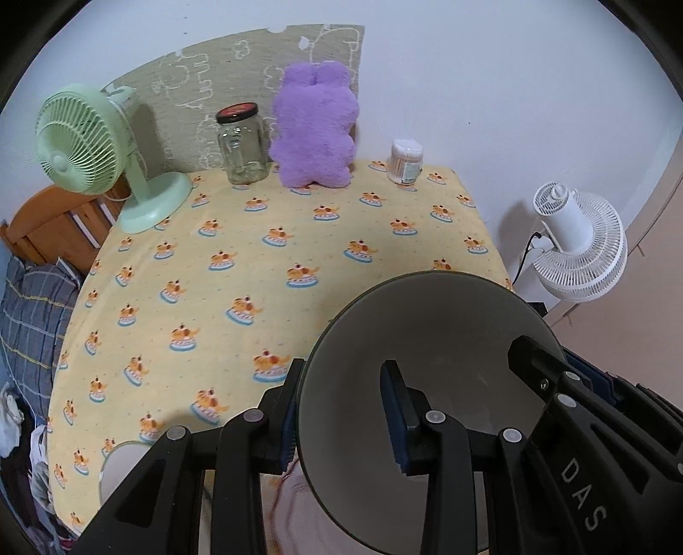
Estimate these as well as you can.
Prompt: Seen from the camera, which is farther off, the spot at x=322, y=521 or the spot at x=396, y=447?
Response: the spot at x=322, y=521

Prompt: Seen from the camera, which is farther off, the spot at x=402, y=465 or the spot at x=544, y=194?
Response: the spot at x=544, y=194

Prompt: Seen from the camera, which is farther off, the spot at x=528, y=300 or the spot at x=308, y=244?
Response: the spot at x=528, y=300

